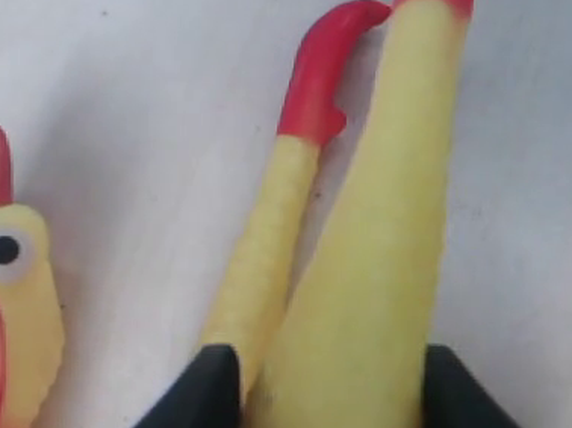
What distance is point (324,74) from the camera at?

The camera's distance to point (324,74) comes out to 7.1 in.

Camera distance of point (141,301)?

The photo places point (141,301) at a depth of 7.3 in.

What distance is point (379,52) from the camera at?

The range from the camera to point (379,52) is 7.6 in.

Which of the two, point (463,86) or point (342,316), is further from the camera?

In terms of distance to the camera, between point (463,86) and point (342,316) the larger belongs to point (463,86).

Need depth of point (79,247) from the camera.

Point (79,247) sits 7.5 in from the camera.

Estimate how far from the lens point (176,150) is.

The distance between the lens and point (176,150) is 7.6 in.

